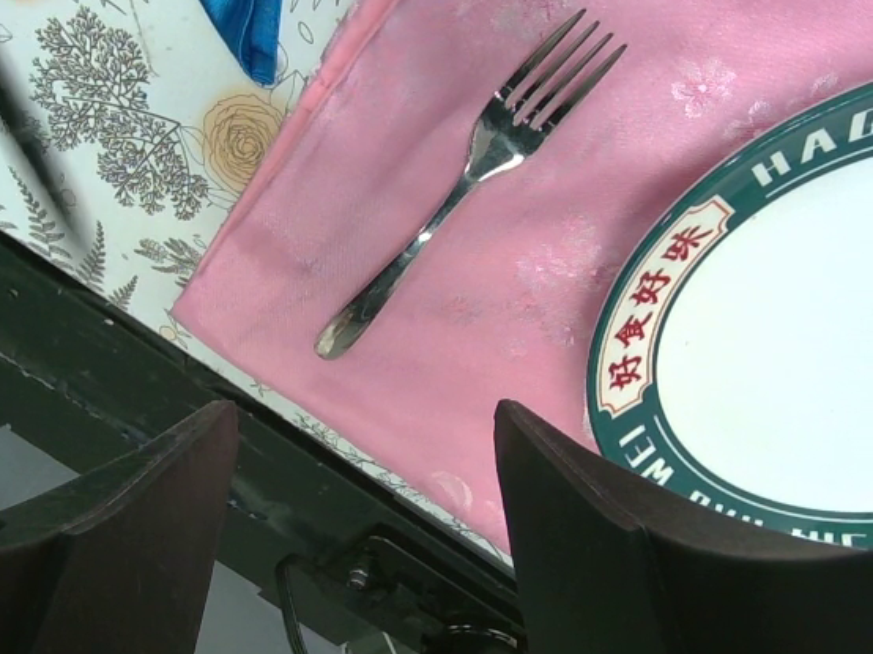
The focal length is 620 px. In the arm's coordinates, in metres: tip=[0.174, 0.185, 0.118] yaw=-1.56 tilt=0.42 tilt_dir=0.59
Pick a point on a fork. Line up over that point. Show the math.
Fork: at (511, 131)
Going straight down, the gripper lands at: (430, 254)
Gap right in the picture ~ 0.025 m
Gap up in the picture ~ 0.047 m
Picture right, in the arm's axes = (cos(yaw), sin(yaw)) = (cos(-1.56), sin(-1.56)) = (0.011, -1.000)
Picture up, in the arm's axes = (-sin(yaw), cos(yaw)) = (1.000, 0.011)
Move = gap right * picture right + gap up * picture up = 0.025 * (0.011, -1.000) + 0.047 * (1.000, 0.011) = (0.047, -0.024) m
Goal = tip + move = (0.174, 0.185) + (0.047, -0.024) = (0.221, 0.161) m
Distance to move = sqrt(0.047**2 + (-0.024)**2) = 0.053 m
Lined up before the move (within 0.02 m)? 0.053 >= 0.02, so no
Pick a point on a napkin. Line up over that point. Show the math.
Napkin: at (741, 37)
Going straight down, the gripper lands at: (430, 254)
Gap right in the picture ~ 0.087 m
Gap up in the picture ~ 0.077 m
Picture right, in the arm's axes = (cos(yaw), sin(yaw)) = (cos(-1.56), sin(-1.56)) = (0.011, -1.000)
Picture up, in the arm's axes = (-sin(yaw), cos(yaw)) = (1.000, 0.011)
Move = gap right * picture right + gap up * picture up = 0.087 * (0.011, -1.000) + 0.077 * (1.000, 0.011) = (0.078, -0.086) m
Goal = tip + move = (0.174, 0.185) + (0.078, -0.086) = (0.252, 0.099) m
Distance to move = sqrt(0.078**2 + (-0.086)**2) = 0.116 m
Lined up before the move (within 0.02 m)? 0.116 >= 0.02, so no
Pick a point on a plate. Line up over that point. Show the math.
Plate: at (731, 379)
Going straight down, the gripper lands at: (430, 254)
Gap right in the picture ~ 0.116 m
Gap up in the picture ~ -0.037 m
Picture right, in the arm's axes = (cos(yaw), sin(yaw)) = (cos(-1.56), sin(-1.56)) = (0.011, -1.000)
Picture up, in the arm's axes = (-sin(yaw), cos(yaw)) = (1.000, 0.011)
Move = gap right * picture right + gap up * picture up = 0.116 * (0.011, -1.000) + (-0.037) * (1.000, 0.011) = (-0.036, -0.116) m
Goal = tip + move = (0.174, 0.185) + (-0.036, -0.116) = (0.138, 0.069) m
Distance to move = sqrt((-0.036)**2 + (-0.116)**2) = 0.121 m
Lined up before the move (within 0.02 m)? 0.121 >= 0.02, so no
